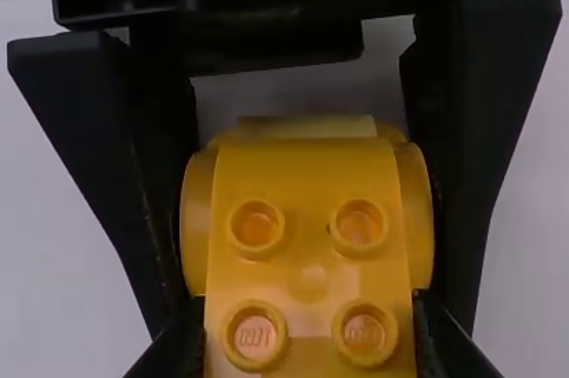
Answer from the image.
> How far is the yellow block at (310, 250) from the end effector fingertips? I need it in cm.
1.7
